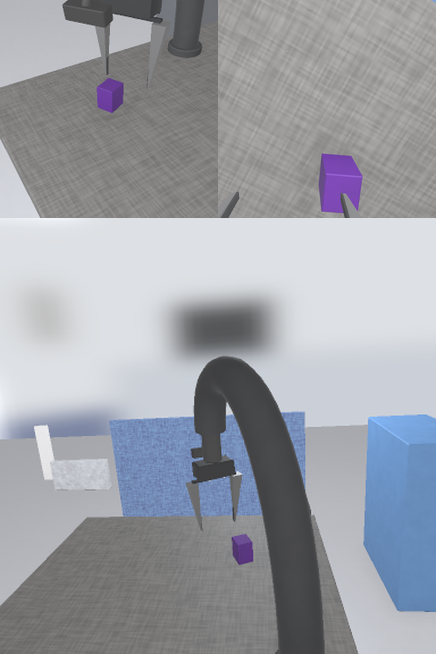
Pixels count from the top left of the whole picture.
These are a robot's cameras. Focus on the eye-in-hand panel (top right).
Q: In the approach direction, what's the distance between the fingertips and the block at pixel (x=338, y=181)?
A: Approx. 3.8 centimeters.
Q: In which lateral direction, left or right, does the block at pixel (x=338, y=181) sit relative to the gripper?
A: The answer is right.
